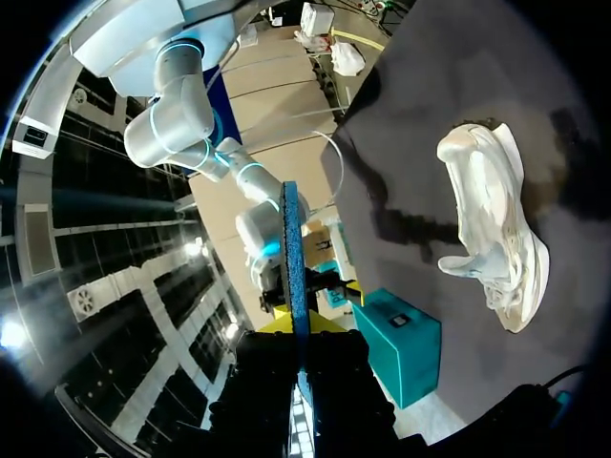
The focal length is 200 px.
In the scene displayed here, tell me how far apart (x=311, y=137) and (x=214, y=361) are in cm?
749.6

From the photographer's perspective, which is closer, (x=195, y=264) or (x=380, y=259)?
(x=380, y=259)

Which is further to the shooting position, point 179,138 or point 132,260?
point 132,260

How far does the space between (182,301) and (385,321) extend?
6.615 m

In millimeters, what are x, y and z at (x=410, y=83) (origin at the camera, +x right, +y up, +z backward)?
(201, 283, -260)

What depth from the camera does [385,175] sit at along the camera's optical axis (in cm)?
49.2

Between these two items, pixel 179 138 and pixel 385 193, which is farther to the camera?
pixel 385 193

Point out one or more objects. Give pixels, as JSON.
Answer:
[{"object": "insole", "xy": [293, 252]}, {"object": "shoe", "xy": [493, 218]}]

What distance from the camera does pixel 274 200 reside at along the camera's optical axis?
458mm

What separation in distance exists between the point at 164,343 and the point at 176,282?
2.025 meters

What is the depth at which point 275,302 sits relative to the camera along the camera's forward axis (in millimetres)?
301

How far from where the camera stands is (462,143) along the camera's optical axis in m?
0.139

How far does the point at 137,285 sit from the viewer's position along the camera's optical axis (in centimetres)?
374.1

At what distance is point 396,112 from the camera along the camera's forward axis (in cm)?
34.2

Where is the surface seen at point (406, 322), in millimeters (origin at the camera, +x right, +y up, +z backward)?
(283, -244, -469)

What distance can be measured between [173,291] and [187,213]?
307.6 cm

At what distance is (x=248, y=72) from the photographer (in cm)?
181.7

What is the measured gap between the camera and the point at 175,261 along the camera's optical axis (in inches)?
218.79
